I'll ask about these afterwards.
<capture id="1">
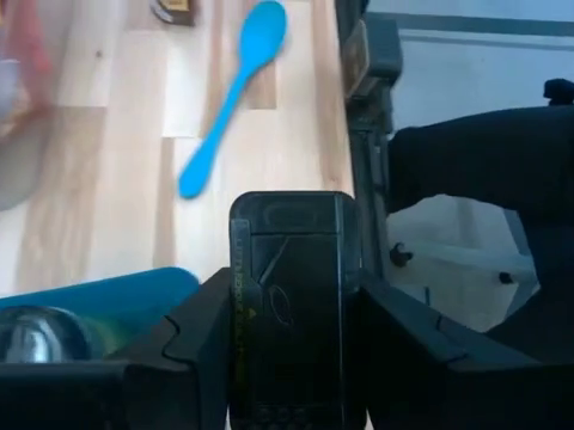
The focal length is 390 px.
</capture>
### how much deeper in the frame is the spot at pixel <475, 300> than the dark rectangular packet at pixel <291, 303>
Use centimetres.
100.9

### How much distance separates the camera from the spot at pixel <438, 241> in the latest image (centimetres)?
113.2

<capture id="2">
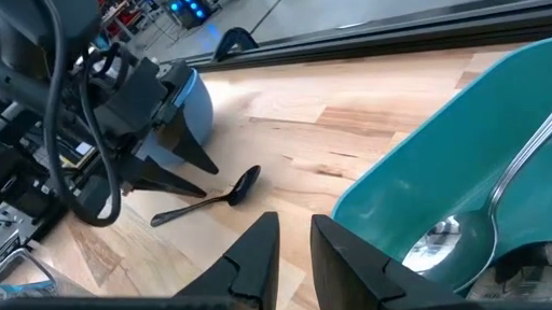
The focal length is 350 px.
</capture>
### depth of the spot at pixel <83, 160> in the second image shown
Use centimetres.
65.7

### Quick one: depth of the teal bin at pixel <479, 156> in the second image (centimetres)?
19.8

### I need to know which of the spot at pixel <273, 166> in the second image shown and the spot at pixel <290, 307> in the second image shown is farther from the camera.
spot at pixel <273, 166> in the second image shown

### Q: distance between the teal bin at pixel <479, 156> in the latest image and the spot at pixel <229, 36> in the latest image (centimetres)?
48.1

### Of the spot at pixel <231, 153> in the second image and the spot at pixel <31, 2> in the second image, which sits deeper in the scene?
spot at pixel <231, 153> in the second image

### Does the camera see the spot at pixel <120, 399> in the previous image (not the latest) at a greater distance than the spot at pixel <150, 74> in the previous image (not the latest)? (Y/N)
N.

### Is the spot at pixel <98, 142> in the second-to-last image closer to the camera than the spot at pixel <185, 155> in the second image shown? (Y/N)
Y.

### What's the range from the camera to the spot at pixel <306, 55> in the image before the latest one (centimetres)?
32.6

